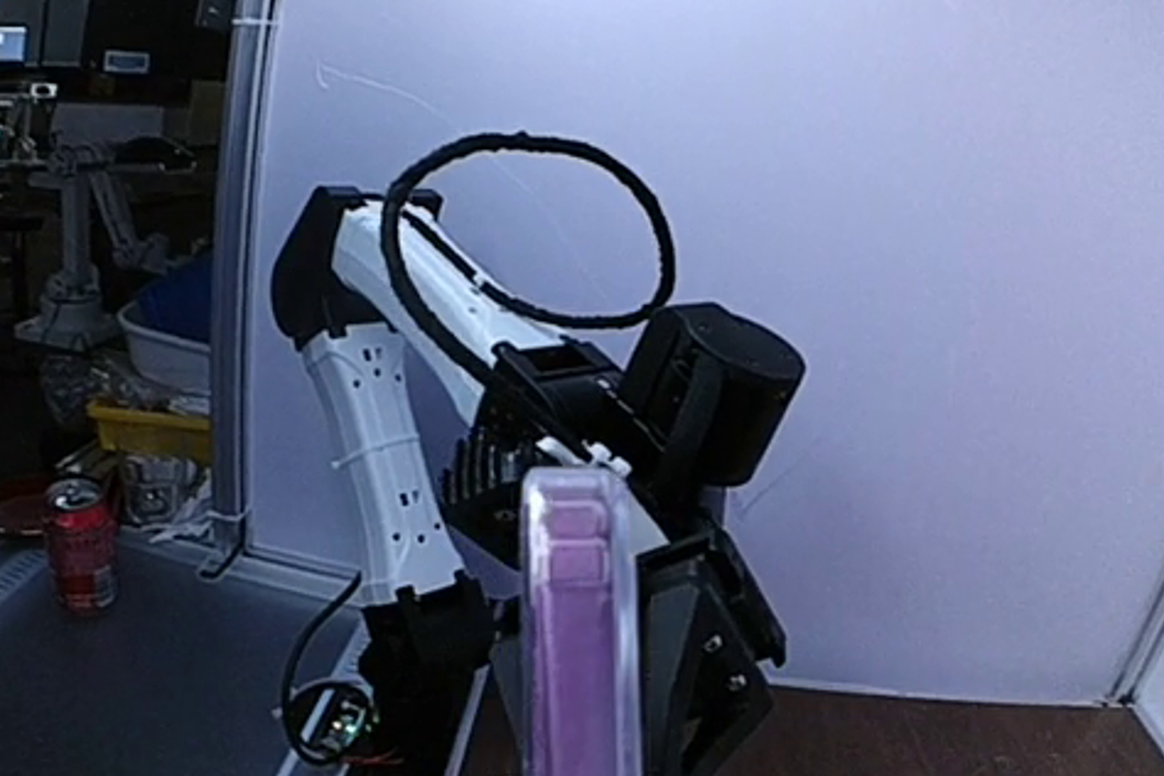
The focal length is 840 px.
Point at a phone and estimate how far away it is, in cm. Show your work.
Pixel: (580, 706)
Edges: (528, 722), (639, 719)
Apparent span = sqrt((639 - 528)^2 + (722 - 719)^2) = 111 px
Actual span: about 1.0 cm
Distance = focal length * actual span / apparent span = 840 * 1.0 / 111 = 7.6 cm
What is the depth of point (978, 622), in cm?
78.1
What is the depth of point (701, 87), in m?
0.65
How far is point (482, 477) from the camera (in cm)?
26.4
